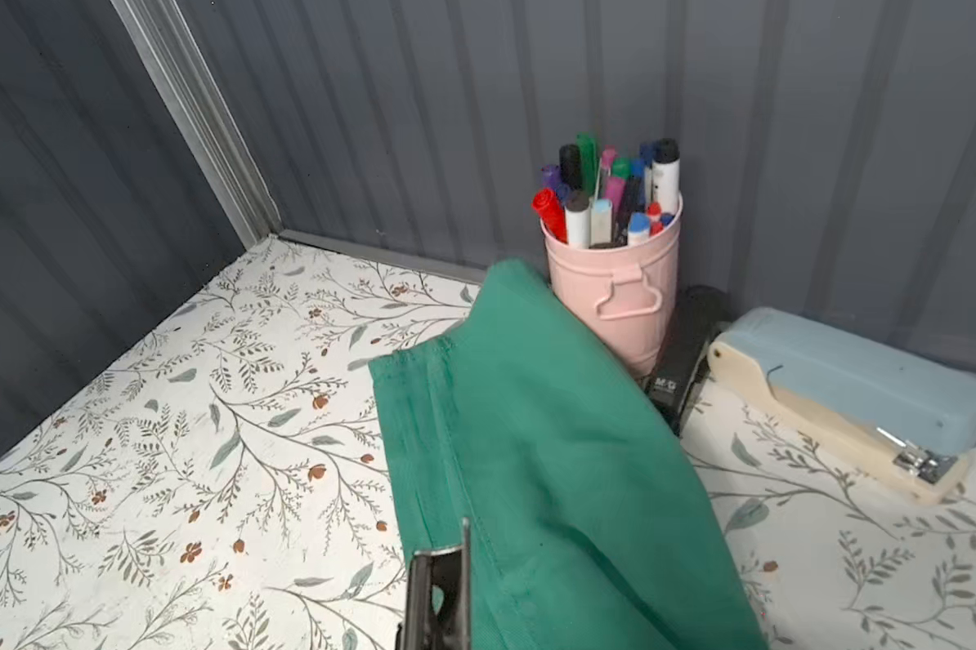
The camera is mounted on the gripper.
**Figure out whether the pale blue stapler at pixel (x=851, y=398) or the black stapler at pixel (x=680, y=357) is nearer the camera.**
The pale blue stapler is the nearer one.

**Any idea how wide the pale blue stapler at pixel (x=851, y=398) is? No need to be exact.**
6 cm or so.

